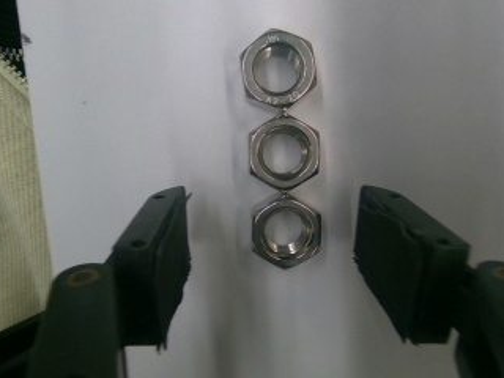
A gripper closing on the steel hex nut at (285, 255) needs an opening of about 0.021 m.
